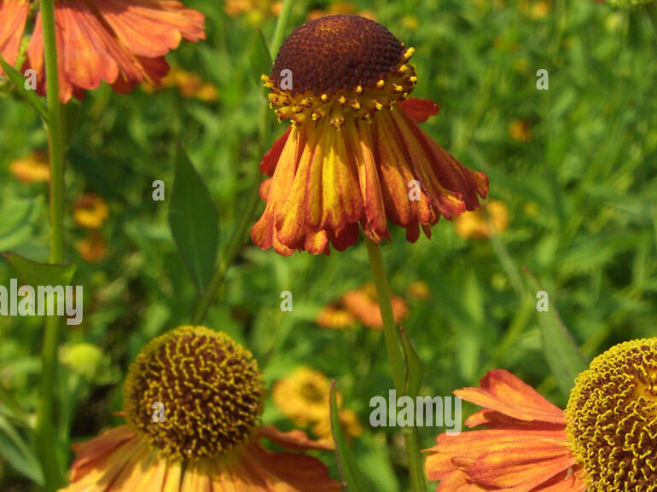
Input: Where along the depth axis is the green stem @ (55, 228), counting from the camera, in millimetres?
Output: It's about 212 millimetres away.
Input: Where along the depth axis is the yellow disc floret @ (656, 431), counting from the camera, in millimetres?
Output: It's about 184 millimetres away.
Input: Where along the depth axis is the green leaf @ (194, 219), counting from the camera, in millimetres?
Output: It's about 230 millimetres away.
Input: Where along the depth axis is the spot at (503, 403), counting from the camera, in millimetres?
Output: It's about 202 millimetres away.
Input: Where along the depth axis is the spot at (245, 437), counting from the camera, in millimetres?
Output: It's about 235 millimetres away.
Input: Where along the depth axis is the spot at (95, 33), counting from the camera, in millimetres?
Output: It's about 232 millimetres away.
